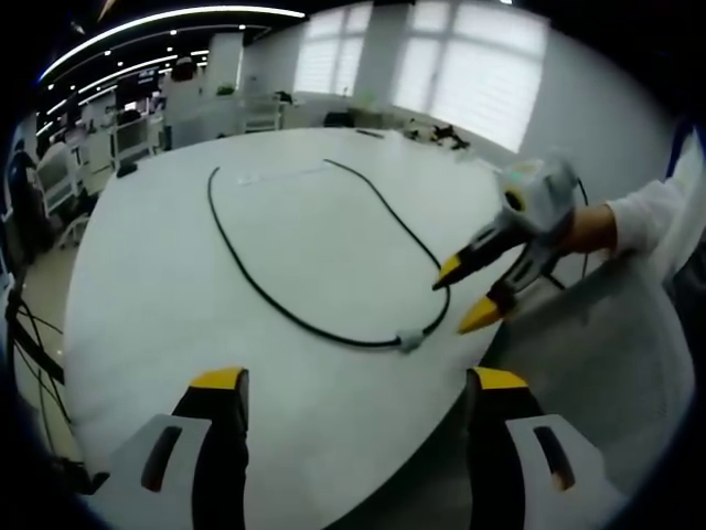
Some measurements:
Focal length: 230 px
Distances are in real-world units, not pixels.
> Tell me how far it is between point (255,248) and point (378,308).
20.2 cm
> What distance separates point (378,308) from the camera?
29.1 cm
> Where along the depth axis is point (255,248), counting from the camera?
33.1 cm
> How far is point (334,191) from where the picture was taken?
51.8 cm
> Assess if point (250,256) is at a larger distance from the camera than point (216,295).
yes
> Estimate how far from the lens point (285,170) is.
57.5 cm
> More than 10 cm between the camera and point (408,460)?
yes
